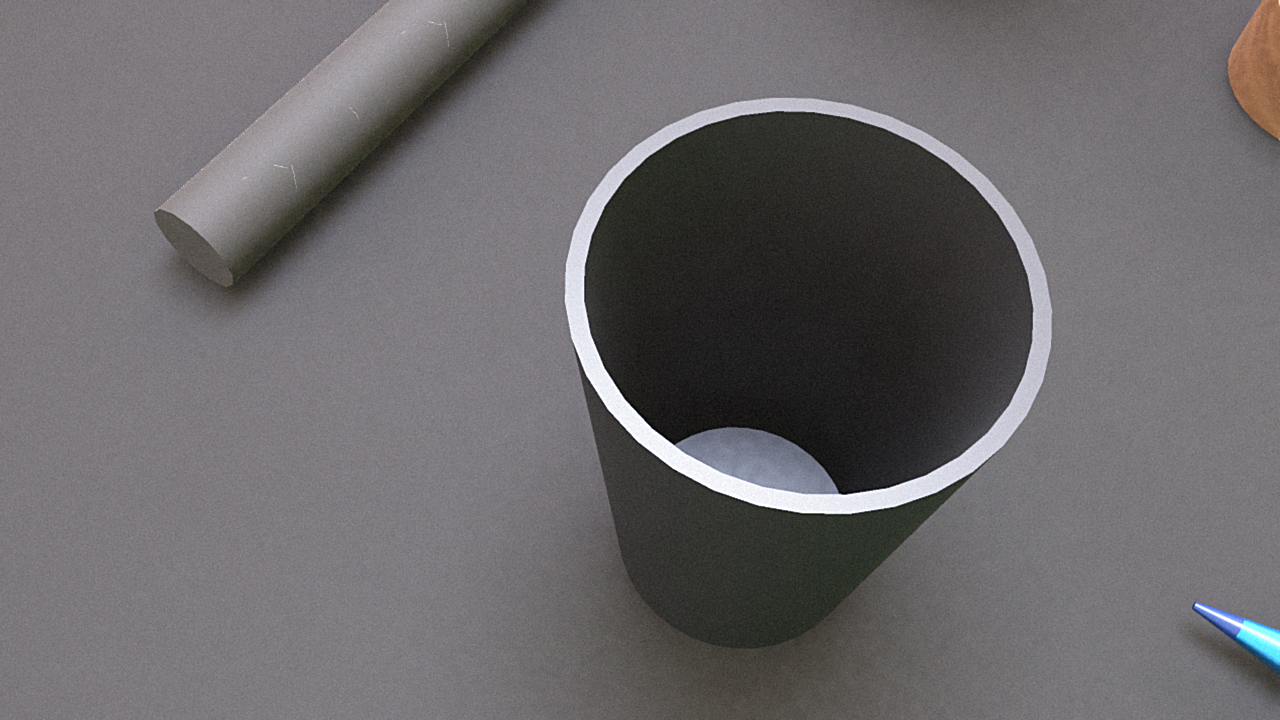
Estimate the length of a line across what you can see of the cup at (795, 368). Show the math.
Physical size ≈ 7.7 cm
Edge pixels: (607, 174), (933, 511)
Apparent size = √((933 − 607)² + (511 − 174)²) = 469 px
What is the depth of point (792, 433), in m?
0.314
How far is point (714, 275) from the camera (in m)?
0.269
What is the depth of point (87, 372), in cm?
32.2
